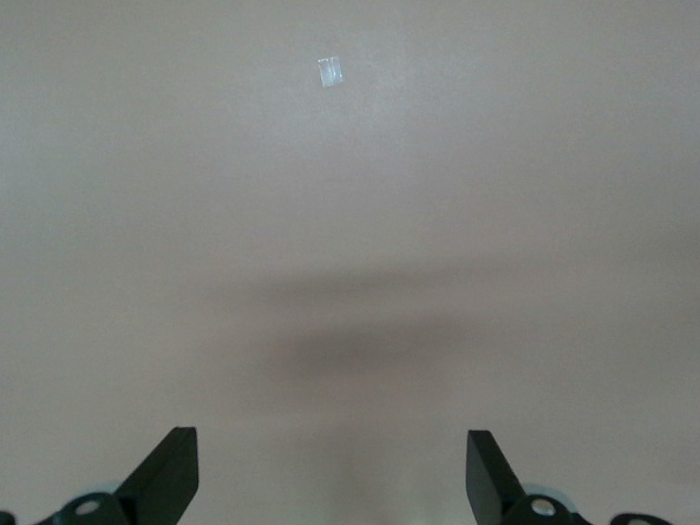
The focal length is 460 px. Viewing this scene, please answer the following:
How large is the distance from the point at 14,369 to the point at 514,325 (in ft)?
2.176

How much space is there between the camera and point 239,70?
0.528 metres

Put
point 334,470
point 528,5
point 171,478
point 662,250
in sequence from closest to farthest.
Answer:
point 171,478, point 528,5, point 662,250, point 334,470

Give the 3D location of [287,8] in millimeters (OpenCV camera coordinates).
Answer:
(-70, -284, 513)

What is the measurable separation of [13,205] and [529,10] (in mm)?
654

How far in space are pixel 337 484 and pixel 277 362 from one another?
20.0 centimetres

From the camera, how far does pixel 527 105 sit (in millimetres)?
525

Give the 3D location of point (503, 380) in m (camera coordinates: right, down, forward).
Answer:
(0.203, 0.157, 0.599)

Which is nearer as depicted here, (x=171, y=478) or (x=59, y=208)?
(x=171, y=478)

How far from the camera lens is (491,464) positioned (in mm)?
124

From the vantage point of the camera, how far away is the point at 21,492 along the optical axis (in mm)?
658

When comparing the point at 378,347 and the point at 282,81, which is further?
the point at 378,347

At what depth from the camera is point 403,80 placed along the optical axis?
525 millimetres

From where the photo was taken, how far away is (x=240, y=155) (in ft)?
1.802

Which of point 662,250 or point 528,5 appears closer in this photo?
point 528,5

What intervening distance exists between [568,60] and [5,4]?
0.636m

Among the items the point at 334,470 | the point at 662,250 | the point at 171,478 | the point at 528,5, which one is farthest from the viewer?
the point at 334,470

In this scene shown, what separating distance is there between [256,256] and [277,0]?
294 mm

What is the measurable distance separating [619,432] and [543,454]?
0.349ft

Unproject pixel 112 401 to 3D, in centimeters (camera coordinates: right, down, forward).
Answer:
(-32.1, 18.9, 62.3)

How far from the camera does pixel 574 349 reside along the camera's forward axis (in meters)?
0.586

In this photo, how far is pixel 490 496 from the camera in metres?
0.121

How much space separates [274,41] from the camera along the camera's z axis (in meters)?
0.521
